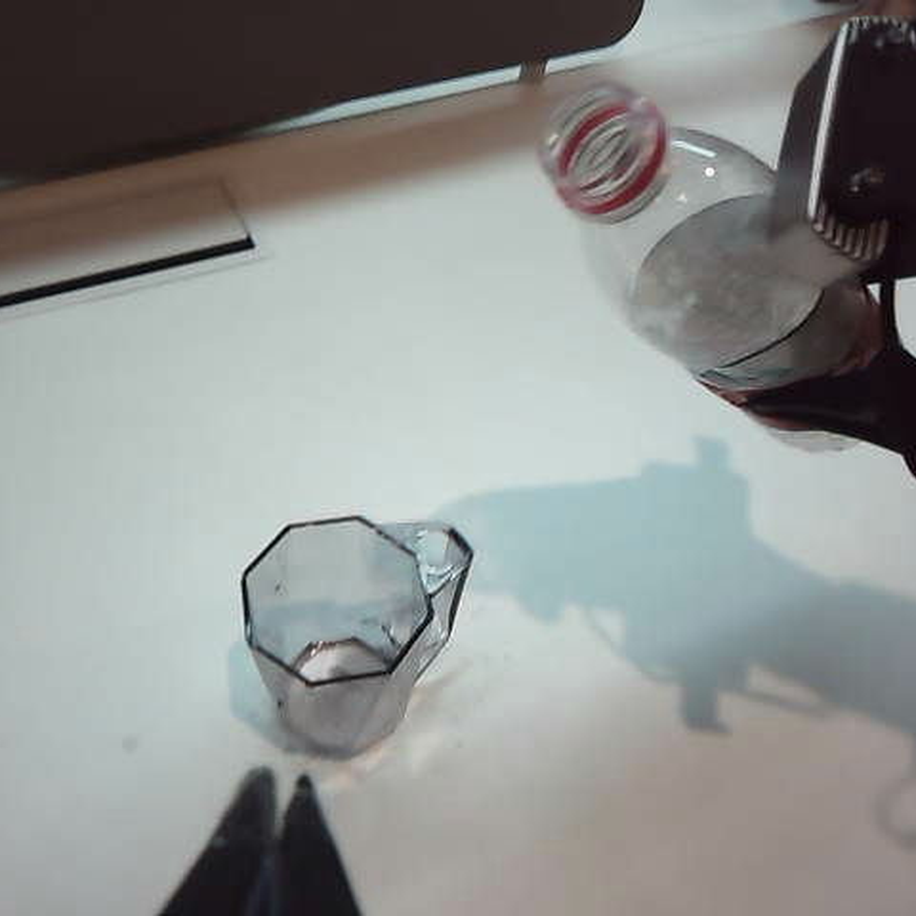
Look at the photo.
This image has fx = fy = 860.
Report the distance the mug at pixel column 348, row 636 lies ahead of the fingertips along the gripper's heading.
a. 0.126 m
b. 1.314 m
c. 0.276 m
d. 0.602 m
c
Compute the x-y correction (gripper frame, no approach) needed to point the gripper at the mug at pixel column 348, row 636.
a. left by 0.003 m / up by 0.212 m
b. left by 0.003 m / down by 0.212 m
b
